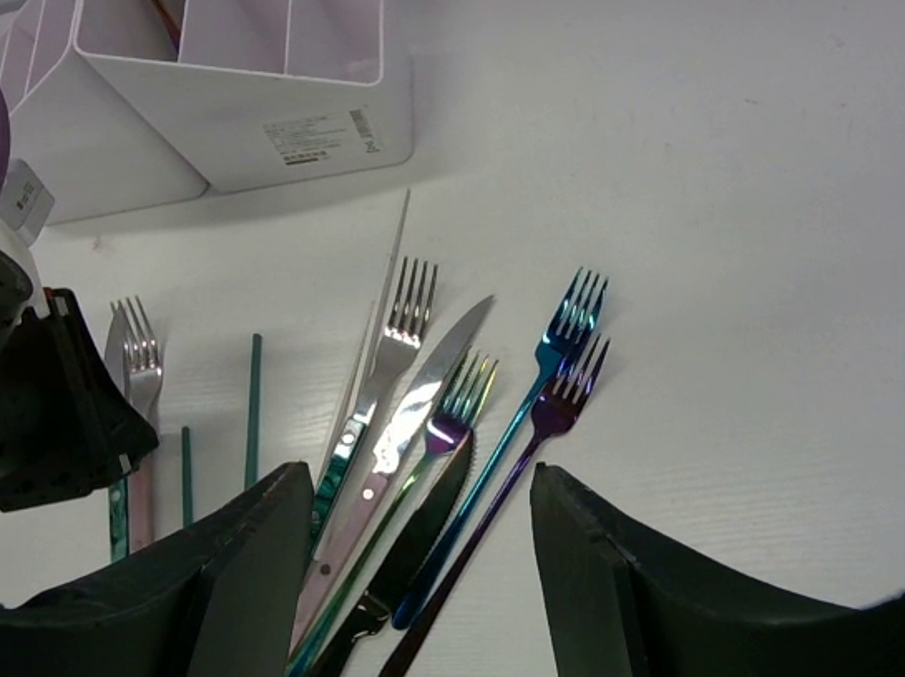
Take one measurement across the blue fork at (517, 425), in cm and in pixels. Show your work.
True span ≈ 20.6 cm
Edge pixels: (411, 623), (599, 275)
Span in pixels = √((599 − 411)² + (623 − 275)²) = 396 px
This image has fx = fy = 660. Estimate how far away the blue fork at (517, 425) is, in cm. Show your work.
Depth = focal length × true span / span in pixels = 660 × 20.6 / 396 = 34.3 cm
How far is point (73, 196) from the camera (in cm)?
44.6
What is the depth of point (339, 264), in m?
0.410
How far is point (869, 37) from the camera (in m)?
0.367
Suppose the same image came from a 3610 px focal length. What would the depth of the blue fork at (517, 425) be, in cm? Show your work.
Depth = focal length × true span / span in pixels = 3610 × 20.6 / 396 = 187.8 cm
